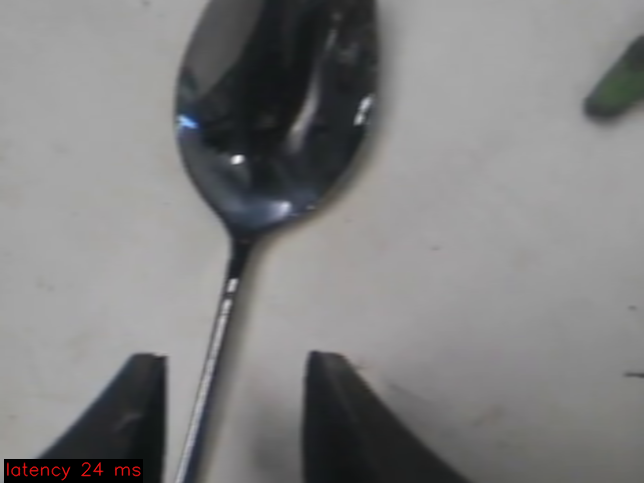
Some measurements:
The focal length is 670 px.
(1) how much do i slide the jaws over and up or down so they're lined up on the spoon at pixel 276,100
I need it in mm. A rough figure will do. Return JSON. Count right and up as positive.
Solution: {"right_mm": 8, "up_mm": 47}
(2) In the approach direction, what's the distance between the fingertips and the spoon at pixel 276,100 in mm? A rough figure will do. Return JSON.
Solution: {"estimate_mm": 33}
